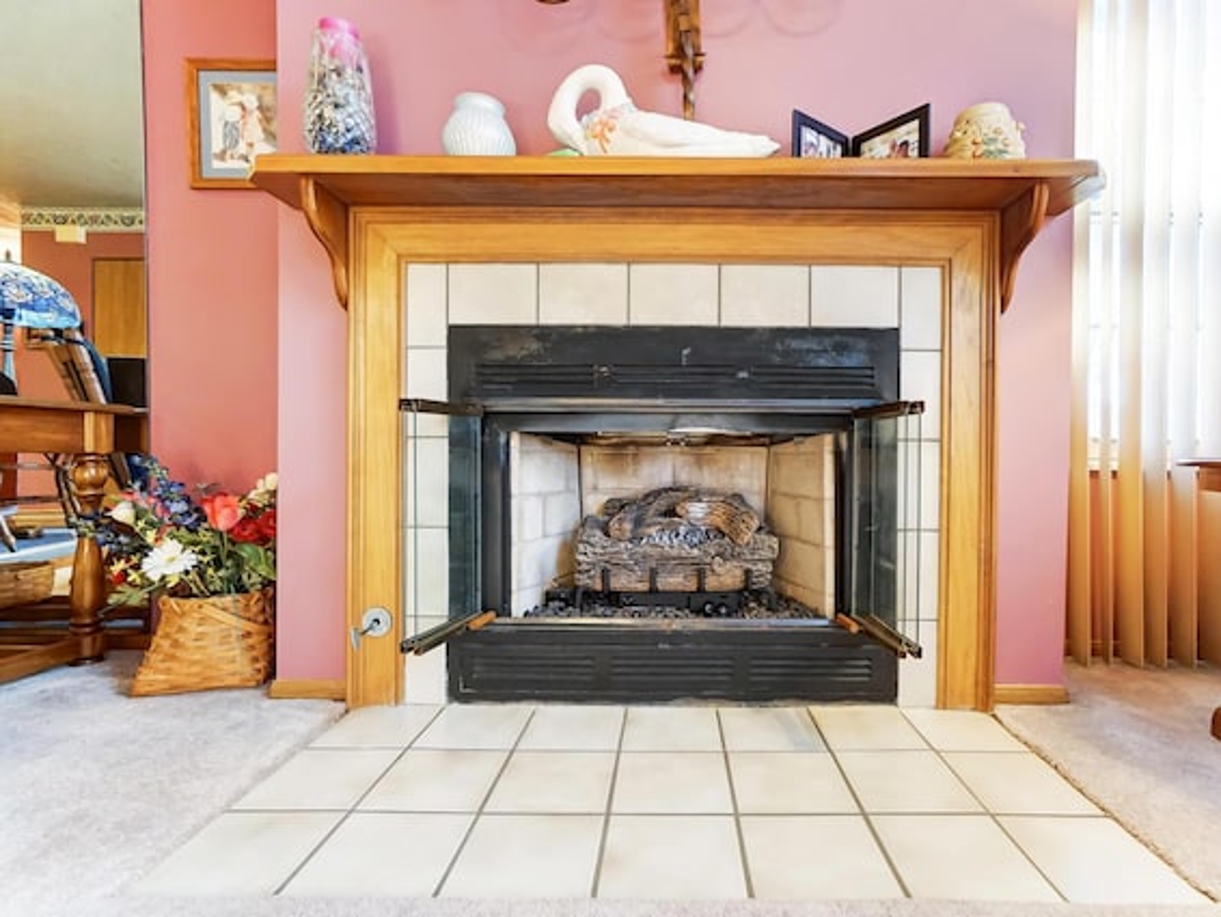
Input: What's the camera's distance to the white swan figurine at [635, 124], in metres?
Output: It's roughly 1.59 m from the lens.
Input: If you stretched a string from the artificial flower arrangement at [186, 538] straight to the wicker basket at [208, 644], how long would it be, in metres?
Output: They're about 0.26 m apart.
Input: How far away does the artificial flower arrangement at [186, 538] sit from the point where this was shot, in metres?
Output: Maybe 1.84 m.
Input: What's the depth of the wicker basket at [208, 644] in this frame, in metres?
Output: Maybe 1.80 m.
